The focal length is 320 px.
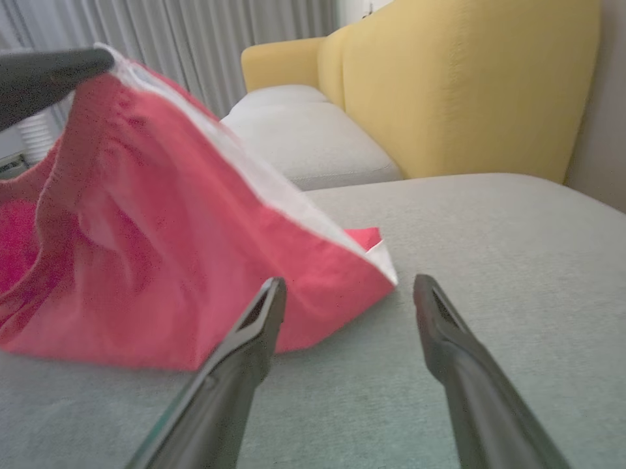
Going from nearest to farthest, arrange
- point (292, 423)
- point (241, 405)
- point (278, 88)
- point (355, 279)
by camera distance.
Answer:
point (241, 405)
point (292, 423)
point (355, 279)
point (278, 88)

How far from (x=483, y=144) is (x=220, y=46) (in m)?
3.454

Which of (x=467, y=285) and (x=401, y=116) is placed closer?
(x=467, y=285)

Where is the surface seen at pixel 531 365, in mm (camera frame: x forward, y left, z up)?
(179, -135, -80)

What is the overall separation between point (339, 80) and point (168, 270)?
65.69 inches

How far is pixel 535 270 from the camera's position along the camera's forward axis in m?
0.252

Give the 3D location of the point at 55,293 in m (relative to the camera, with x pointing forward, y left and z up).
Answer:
(0.214, 0.164, -0.038)

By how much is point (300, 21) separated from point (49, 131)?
2476 mm

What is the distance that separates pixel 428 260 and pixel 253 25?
371.8 cm

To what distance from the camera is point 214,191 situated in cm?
17.8

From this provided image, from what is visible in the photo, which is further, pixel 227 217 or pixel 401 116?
pixel 401 116

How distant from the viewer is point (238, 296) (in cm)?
18.3

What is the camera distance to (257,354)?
0.083m

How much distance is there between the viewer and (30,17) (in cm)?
313.1

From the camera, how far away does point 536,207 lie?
1.175 feet

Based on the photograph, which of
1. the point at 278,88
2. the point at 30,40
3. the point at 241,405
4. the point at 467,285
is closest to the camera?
the point at 241,405

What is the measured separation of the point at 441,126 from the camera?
60.4 centimetres

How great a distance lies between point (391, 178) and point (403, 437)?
60.3 centimetres

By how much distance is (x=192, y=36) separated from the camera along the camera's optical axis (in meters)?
3.307

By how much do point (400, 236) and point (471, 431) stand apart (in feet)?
0.875

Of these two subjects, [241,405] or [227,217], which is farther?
[227,217]

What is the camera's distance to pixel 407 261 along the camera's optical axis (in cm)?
27.8

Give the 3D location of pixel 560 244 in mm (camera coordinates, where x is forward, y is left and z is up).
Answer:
(282, -235, -9)
